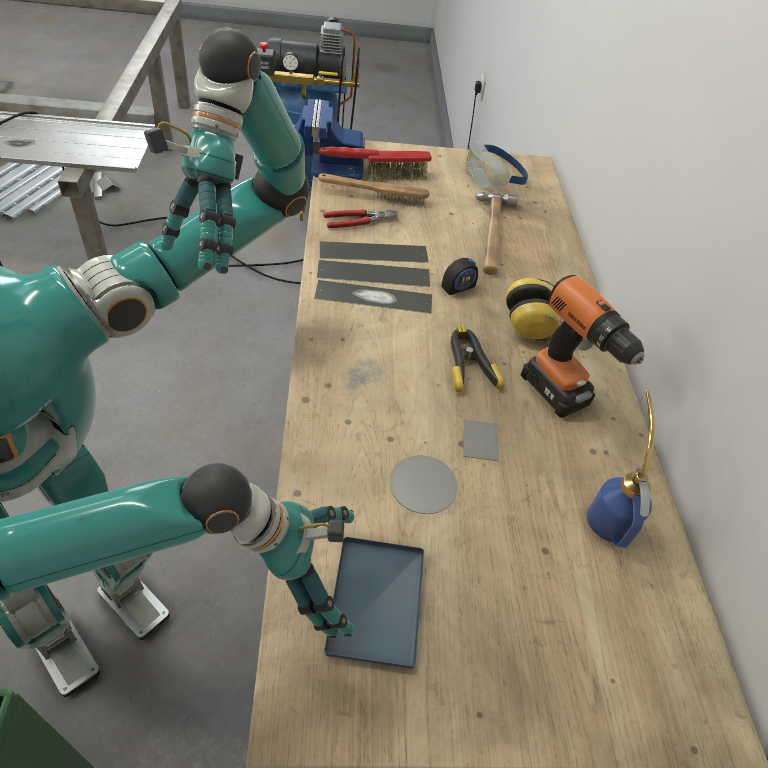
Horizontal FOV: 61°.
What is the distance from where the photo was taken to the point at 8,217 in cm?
281.1

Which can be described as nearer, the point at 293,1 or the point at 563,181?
the point at 563,181

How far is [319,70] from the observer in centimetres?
259.0

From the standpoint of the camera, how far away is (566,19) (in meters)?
1.749

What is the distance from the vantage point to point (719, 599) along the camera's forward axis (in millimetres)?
937

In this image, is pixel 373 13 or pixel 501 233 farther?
pixel 373 13

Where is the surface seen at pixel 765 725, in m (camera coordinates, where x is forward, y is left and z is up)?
(0.827, -0.488, -0.437)

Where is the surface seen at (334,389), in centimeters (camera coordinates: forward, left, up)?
(115.2, 8.8, -1.0)

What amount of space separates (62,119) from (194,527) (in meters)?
2.281

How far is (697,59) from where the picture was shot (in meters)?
1.080

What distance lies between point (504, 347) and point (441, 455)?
304mm

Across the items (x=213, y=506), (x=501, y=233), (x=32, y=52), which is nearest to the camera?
(x=213, y=506)

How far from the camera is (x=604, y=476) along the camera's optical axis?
1084 millimetres

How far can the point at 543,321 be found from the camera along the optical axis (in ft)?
4.059

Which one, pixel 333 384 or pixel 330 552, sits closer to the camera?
pixel 330 552

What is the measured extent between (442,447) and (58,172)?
2.772 metres

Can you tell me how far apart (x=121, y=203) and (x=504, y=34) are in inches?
71.12

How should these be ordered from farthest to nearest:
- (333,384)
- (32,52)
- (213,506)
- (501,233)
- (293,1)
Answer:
(293,1) > (32,52) > (501,233) > (333,384) > (213,506)

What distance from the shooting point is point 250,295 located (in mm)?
2634

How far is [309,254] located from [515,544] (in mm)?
763

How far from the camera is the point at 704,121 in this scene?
3.440 ft

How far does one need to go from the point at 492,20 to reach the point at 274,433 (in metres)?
1.916

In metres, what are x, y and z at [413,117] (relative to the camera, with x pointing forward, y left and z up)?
(3.815, -0.174, 1.574)
